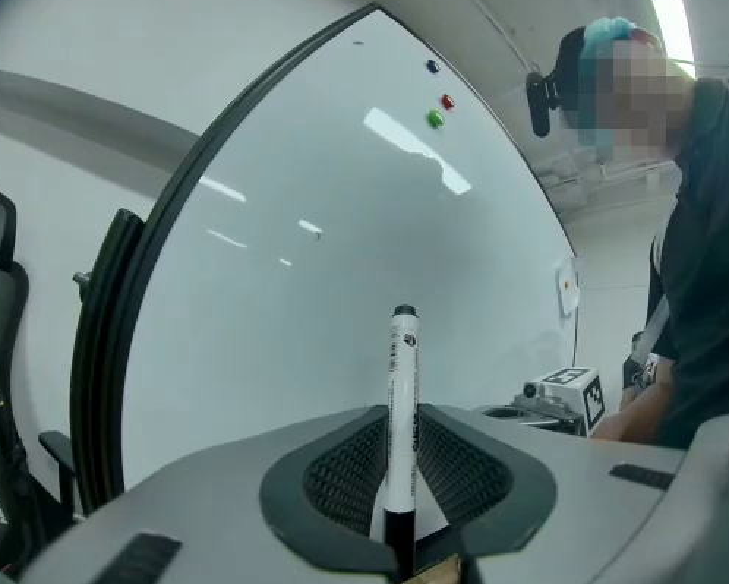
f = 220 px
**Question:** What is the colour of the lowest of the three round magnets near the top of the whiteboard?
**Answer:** Green

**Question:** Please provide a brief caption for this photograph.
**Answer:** A gripper holding a marker before a whiteboard

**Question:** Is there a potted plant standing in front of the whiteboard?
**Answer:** No

**Question:** Measured from the camera, is the whiteboard marker at <401, 404> farther than the spot at pixel <354, 176>? (Y/N)
**Answer:** N

